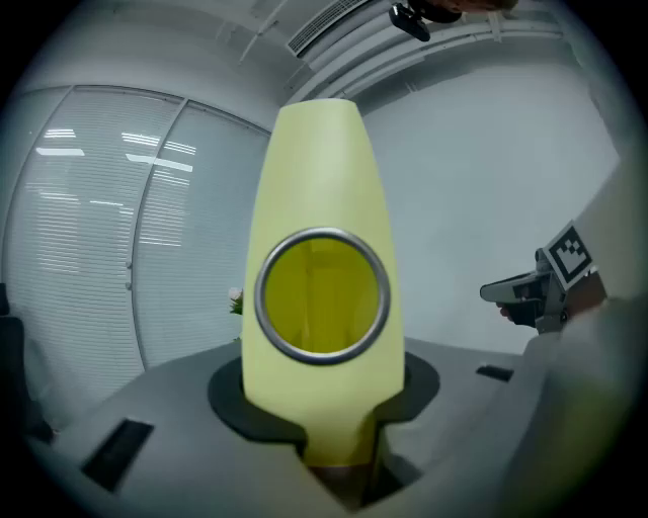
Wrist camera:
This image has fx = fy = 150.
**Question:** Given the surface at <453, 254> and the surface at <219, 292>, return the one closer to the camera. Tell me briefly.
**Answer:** Going with the surface at <453, 254>.

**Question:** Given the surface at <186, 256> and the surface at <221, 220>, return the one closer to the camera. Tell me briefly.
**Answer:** Going with the surface at <186, 256>.

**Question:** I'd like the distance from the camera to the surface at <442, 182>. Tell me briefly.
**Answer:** Around 0.763 metres.

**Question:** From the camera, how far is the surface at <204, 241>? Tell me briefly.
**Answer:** The depth is 0.801 metres.

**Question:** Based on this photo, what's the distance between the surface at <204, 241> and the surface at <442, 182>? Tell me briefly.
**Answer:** Roughly 1.536 metres.

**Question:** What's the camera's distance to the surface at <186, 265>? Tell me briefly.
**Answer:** The camera is 0.717 metres from the surface at <186, 265>.

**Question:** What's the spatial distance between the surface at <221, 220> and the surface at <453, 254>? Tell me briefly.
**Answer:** 1.442 metres or so.

